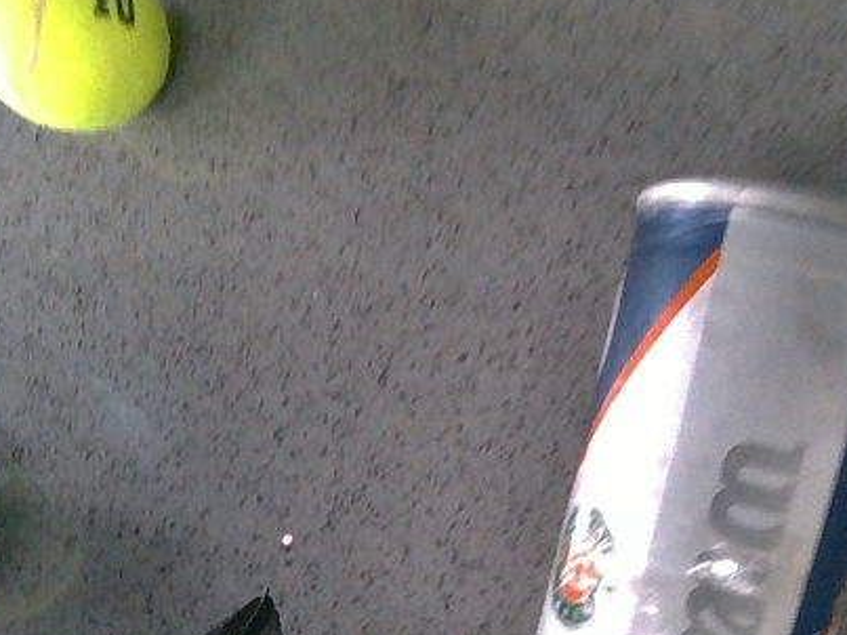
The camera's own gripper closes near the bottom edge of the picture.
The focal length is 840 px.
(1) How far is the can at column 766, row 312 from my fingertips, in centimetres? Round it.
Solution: 10 cm.
